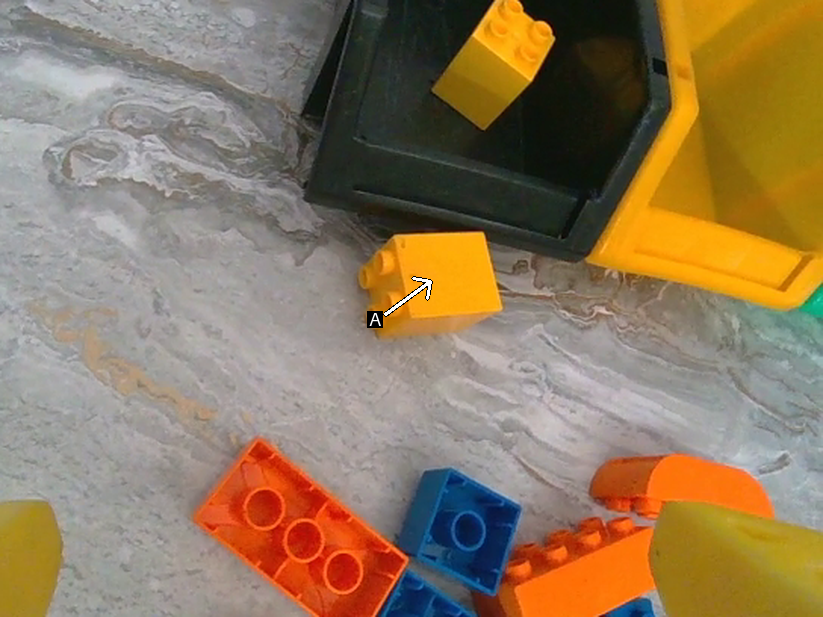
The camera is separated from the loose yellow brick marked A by 21 cm.
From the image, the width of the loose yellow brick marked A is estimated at 5 cm.
